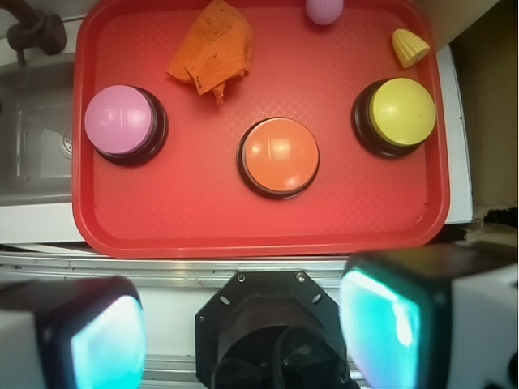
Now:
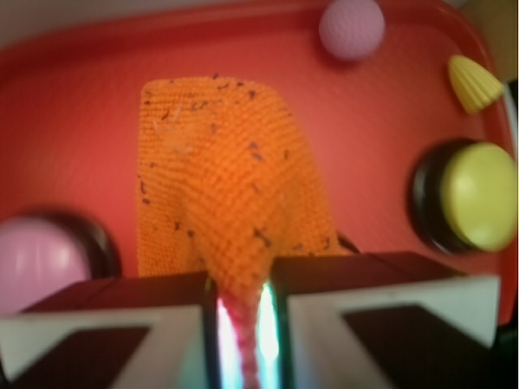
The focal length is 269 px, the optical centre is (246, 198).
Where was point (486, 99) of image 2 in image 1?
[414, 55]
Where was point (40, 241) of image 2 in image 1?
[132, 98]
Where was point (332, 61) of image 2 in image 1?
[313, 26]
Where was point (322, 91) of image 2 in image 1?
[304, 43]
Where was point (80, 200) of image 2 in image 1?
[153, 88]
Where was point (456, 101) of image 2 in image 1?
[397, 59]
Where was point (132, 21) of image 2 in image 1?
out of view
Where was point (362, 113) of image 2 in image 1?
[328, 58]
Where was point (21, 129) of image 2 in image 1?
[124, 45]
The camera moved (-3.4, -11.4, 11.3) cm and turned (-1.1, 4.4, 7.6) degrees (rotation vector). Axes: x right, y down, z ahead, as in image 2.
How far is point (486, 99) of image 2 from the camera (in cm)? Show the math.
Match in image 1: (414, 55)
Lens distortion: too large to triangulate
Depth ≈ 17.4 cm
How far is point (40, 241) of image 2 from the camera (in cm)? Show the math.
Match in image 1: (132, 98)
Lens distortion: too large to triangulate
Depth ≈ 14.3 cm
